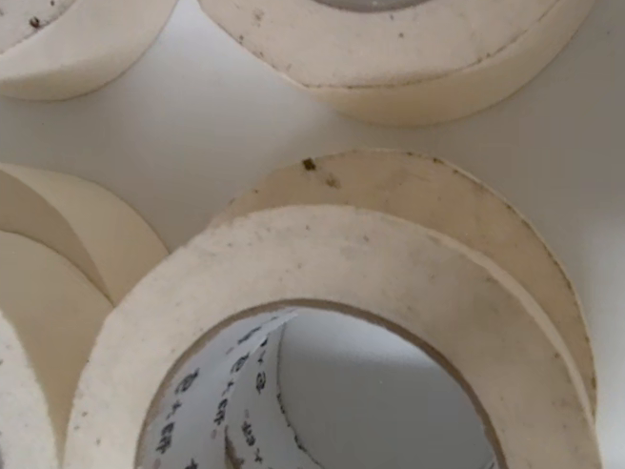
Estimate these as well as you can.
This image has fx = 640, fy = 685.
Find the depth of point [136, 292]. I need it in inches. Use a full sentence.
Looking through the camera, point [136, 292] is about 5.5 inches away.

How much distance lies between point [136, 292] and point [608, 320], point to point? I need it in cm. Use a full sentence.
As the crow flies, point [136, 292] to point [608, 320] is 12.4 centimeters.

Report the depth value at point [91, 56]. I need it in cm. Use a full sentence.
The depth of point [91, 56] is 20.6 centimeters.

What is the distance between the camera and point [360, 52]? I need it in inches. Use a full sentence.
The estimated depth of point [360, 52] from the camera is 6.3 inches.

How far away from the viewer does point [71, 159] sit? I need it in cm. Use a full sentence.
Looking through the camera, point [71, 159] is about 22.8 centimeters away.

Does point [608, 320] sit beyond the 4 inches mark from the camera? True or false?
true

